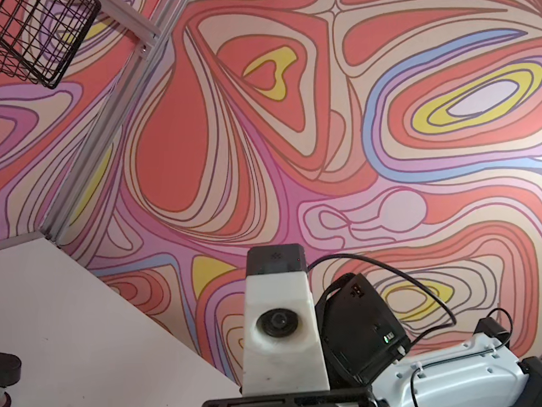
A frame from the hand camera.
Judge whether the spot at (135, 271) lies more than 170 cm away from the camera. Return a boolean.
False
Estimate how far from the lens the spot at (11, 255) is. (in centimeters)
68.9 cm.
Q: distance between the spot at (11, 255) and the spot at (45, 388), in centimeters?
28.4 cm.
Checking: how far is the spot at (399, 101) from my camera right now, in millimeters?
721 mm.
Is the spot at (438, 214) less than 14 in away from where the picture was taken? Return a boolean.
False
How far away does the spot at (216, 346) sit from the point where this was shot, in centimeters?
83.2 cm.
